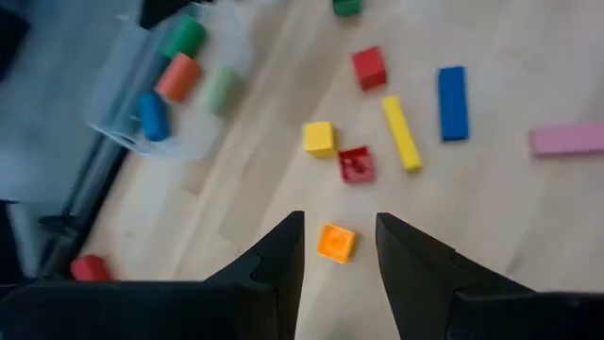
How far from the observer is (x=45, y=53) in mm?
2008

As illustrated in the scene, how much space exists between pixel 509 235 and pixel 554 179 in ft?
0.206

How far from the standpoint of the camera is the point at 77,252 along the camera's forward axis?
0.433 meters

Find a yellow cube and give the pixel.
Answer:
[319, 139]

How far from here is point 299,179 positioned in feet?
1.138

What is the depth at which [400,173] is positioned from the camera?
1.025 ft

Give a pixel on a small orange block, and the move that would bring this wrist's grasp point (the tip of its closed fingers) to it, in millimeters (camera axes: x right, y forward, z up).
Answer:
(336, 242), offset (21, 191, -49)

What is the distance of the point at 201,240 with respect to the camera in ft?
1.232

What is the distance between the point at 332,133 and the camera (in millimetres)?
318

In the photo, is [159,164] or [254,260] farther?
[159,164]

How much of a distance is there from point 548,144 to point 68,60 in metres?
2.472

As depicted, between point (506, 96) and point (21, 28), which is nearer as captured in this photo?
point (506, 96)

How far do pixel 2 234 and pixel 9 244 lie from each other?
0.065 metres

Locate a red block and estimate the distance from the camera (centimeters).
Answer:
(356, 164), 30.8 centimeters

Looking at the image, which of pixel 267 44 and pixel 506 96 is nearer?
pixel 506 96

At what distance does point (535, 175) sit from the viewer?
10.76 inches

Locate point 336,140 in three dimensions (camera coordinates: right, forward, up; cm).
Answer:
(3.4, 33.3, 3.6)

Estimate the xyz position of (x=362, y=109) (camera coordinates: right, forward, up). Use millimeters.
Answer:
(64, 336, 70)

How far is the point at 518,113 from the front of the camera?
0.286 m

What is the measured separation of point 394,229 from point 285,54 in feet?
1.111
